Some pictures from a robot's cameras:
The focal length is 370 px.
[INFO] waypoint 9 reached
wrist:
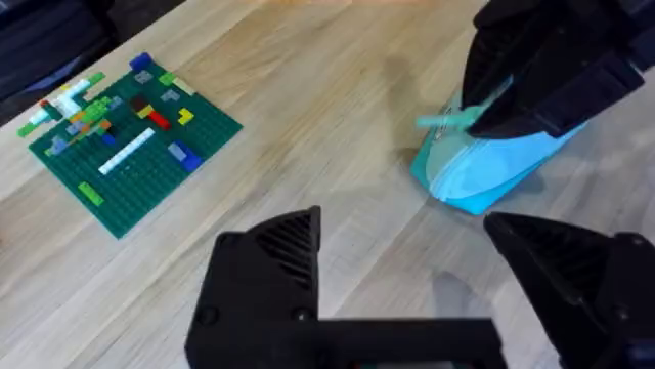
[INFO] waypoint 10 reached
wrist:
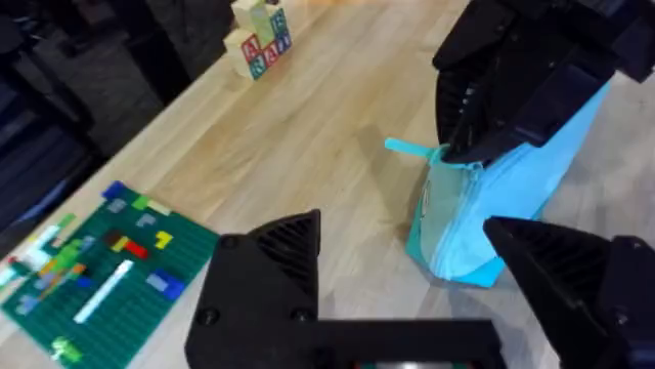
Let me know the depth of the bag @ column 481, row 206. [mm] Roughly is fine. 259 mm
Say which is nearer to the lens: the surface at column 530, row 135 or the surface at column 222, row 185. the surface at column 530, row 135
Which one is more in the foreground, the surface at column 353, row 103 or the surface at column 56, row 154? the surface at column 353, row 103
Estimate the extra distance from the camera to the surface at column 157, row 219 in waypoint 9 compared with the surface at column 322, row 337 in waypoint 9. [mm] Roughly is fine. 263 mm
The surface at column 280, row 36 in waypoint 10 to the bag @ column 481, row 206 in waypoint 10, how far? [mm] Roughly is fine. 390 mm
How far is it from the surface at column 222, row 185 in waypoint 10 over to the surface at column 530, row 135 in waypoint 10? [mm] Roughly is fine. 315 mm
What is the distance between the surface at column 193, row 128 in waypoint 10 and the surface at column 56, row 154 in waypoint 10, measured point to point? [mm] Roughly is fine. 953 mm
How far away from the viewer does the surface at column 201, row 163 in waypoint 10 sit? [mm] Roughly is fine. 443 mm
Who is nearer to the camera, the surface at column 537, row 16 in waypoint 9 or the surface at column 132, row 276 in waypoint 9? the surface at column 537, row 16 in waypoint 9
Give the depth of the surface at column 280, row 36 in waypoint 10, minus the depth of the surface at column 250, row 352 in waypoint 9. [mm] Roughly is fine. 434 mm
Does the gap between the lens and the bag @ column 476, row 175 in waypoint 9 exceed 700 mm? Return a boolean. false
